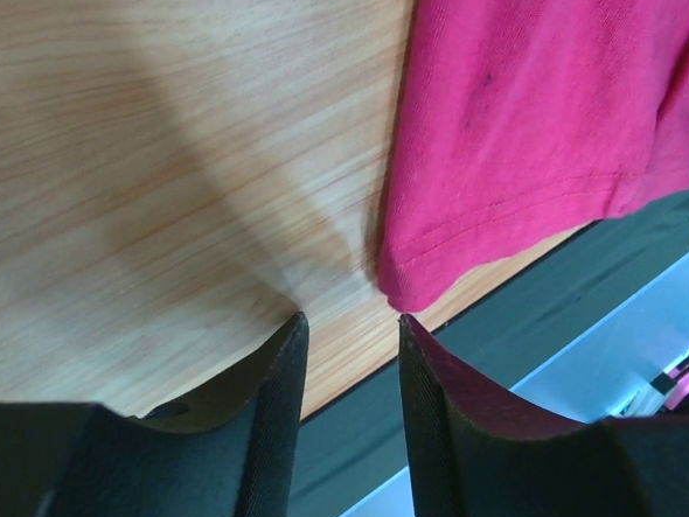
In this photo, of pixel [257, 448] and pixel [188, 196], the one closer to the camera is pixel [257, 448].
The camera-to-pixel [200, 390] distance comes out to 86 millimeters.
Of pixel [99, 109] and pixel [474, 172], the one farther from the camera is pixel [474, 172].
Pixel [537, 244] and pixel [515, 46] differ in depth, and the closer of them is pixel [515, 46].
